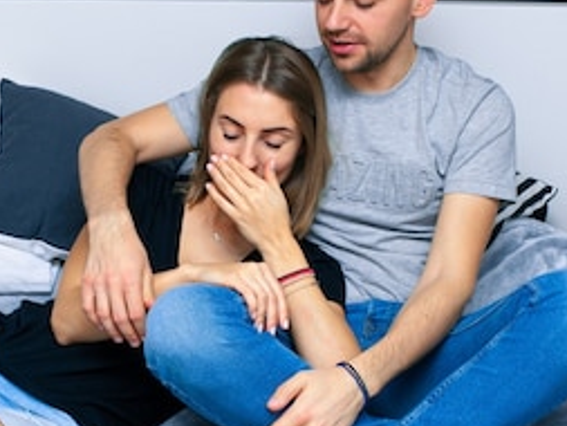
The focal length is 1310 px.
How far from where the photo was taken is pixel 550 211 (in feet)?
9.22

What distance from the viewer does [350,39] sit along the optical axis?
7.19ft

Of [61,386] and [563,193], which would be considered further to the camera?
[563,193]

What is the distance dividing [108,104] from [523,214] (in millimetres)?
890

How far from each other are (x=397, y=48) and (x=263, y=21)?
1.65 ft

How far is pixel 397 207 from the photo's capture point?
227 cm

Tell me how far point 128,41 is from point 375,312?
0.89 meters

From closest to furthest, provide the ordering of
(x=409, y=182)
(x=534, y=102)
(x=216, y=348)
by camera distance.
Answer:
1. (x=216, y=348)
2. (x=409, y=182)
3. (x=534, y=102)

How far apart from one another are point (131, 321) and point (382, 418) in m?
0.43

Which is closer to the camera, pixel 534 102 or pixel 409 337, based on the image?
pixel 409 337

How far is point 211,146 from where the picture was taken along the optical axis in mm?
2087

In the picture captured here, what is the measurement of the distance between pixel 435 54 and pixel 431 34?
360 millimetres

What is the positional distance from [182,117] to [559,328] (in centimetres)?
81

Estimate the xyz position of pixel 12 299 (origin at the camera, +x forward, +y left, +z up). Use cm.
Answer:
(243, 51, -16)

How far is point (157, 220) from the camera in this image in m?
2.16

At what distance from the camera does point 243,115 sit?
6.66 feet

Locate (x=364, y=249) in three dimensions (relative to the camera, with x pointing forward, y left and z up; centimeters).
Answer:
(227, -14, -6)

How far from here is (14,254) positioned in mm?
2435

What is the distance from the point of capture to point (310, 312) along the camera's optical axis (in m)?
1.98

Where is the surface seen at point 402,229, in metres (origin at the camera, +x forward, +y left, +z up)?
(2.28, -0.21, -0.03)

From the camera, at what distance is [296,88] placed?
6.75ft

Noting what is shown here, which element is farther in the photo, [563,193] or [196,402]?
[563,193]

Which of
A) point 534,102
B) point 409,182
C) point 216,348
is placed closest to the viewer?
point 216,348
